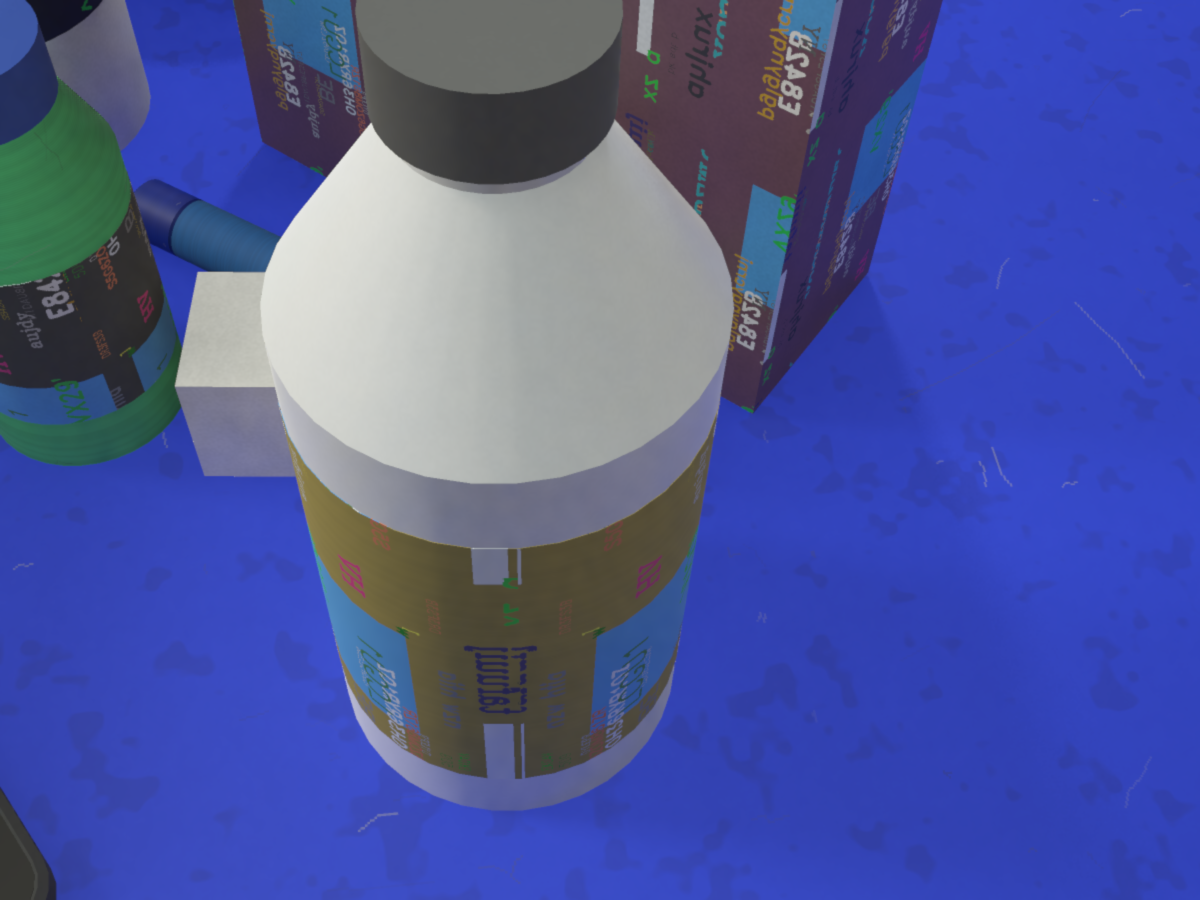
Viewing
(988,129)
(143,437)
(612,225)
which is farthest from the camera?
(988,129)

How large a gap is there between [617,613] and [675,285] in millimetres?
57

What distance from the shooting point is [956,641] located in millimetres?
289

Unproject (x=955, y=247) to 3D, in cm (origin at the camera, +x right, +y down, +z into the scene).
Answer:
(9.0, -5.1, 35.5)

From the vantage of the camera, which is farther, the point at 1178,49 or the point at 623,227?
the point at 1178,49

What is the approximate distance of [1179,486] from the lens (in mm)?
314

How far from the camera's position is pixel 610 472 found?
18.2cm

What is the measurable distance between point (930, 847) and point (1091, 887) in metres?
0.03

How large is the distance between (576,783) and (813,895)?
0.156 ft

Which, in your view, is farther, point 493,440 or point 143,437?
point 143,437

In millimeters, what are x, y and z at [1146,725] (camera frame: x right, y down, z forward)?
(108, 55, 279)

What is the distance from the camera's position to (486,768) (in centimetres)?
24.8

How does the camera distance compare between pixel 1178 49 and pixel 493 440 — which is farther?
pixel 1178 49

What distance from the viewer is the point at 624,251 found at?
0.17m

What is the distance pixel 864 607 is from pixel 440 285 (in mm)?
154

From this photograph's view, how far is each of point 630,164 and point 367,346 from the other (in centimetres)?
4.0

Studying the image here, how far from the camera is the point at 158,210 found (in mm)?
333

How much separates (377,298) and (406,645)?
67 millimetres

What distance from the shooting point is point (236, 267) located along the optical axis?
1.075 ft

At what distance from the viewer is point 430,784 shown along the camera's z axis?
0.858ft

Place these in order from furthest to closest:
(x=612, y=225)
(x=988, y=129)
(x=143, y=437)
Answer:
(x=988, y=129)
(x=143, y=437)
(x=612, y=225)

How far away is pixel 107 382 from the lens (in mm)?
290

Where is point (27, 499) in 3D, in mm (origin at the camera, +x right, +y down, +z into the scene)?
(-122, 11, 301)
